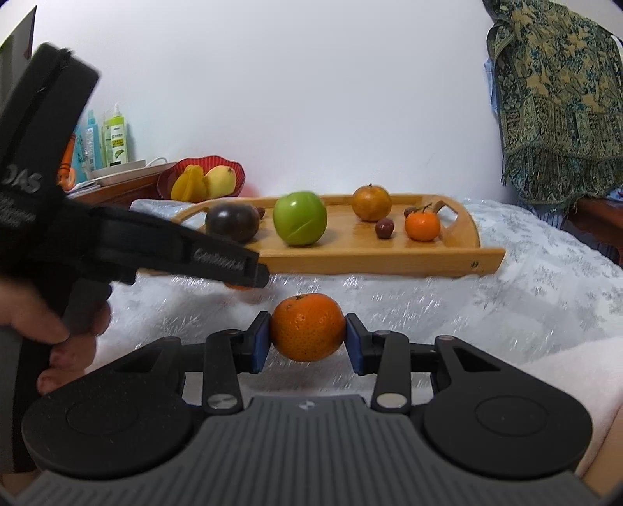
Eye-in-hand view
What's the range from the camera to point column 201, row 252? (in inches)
From the viewpoint of this photo, point column 201, row 252 is 4.2 in away.
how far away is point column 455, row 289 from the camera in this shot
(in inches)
The estimated depth of point column 455, row 289 from the camera is 8.7 in.
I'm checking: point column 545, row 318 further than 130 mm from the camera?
yes
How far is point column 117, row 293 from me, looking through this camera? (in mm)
The z-distance from the camera to point column 117, row 293 is 260 mm.
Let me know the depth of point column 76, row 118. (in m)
Measured from the camera, point column 76, row 118 is 0.073 m away.
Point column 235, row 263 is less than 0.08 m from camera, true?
no
